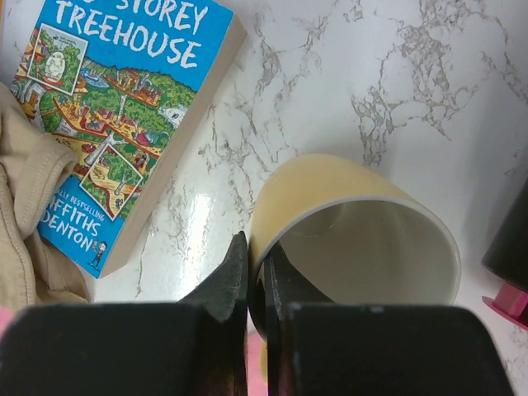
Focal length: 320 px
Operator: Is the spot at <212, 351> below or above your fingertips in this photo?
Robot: Below.
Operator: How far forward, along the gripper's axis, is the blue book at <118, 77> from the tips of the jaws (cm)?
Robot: 11.8 cm.
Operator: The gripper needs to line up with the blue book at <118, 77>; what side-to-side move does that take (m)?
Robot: Left by 0.093 m.
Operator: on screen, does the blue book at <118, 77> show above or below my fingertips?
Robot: Above.
